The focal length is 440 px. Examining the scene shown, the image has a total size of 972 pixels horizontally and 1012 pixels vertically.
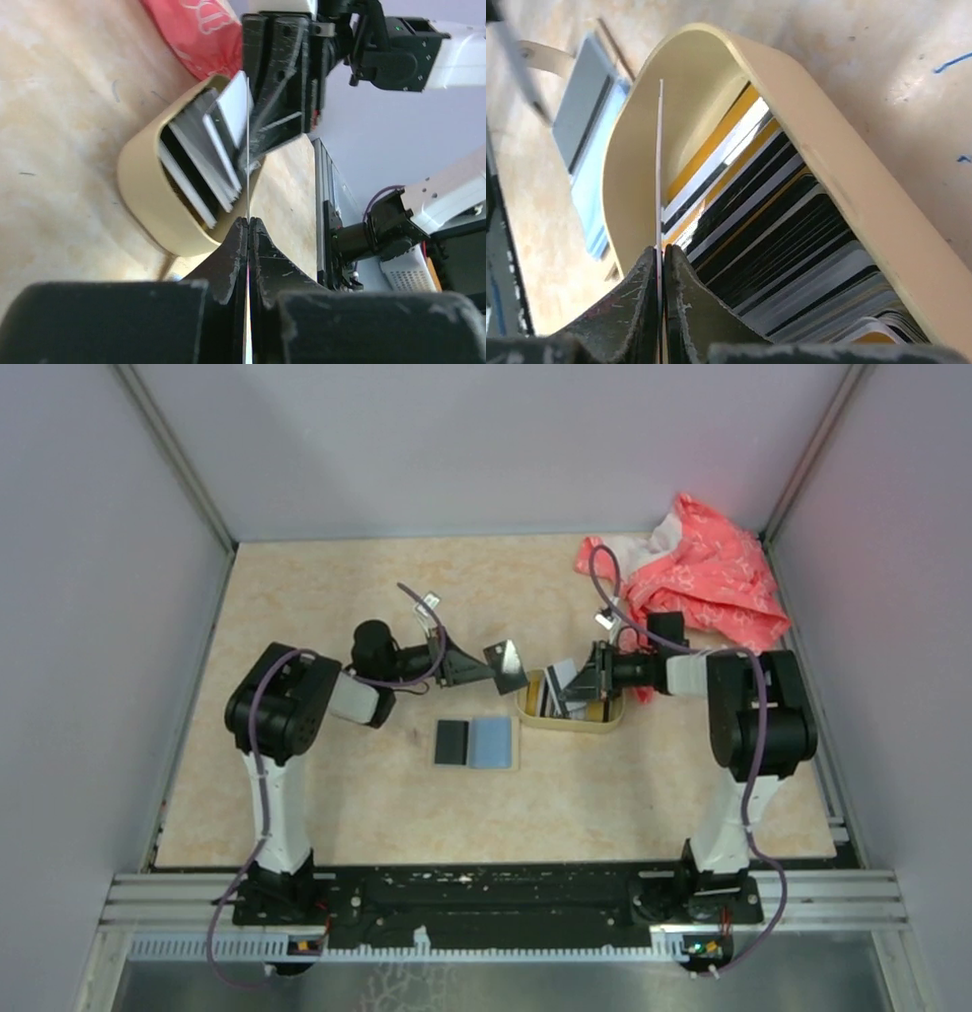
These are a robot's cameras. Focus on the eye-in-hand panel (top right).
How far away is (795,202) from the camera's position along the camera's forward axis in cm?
12.5

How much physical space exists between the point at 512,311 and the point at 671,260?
39.1cm

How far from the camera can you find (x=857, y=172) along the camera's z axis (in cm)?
12.3

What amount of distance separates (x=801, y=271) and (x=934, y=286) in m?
0.032

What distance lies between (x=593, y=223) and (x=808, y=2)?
18.0 cm

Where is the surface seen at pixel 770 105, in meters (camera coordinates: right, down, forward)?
(0.011, -0.021, 0.124)

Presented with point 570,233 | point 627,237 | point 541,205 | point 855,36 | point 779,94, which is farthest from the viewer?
point 541,205

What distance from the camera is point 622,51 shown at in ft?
0.928

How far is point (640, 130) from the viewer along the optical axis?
19.4 centimetres

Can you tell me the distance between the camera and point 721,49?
169mm

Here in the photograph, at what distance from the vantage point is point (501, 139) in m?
0.501

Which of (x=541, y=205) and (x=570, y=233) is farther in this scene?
(x=541, y=205)

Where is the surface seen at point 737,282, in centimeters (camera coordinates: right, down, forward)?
(0.2, 3.2, 13.9)

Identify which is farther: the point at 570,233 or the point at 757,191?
the point at 570,233

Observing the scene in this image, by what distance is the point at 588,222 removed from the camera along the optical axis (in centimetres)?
28.1

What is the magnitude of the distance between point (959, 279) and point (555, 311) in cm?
31.7

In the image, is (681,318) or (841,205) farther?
(841,205)

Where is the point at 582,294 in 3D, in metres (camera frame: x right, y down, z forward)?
(-0.107, 0.082, 0.307)

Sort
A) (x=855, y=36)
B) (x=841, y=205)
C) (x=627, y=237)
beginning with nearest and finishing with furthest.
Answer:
(x=841, y=205)
(x=855, y=36)
(x=627, y=237)

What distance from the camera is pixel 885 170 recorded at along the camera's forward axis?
137mm

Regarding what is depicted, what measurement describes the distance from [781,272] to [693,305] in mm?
42

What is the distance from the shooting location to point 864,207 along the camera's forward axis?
110mm

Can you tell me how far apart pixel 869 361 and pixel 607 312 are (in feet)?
0.205
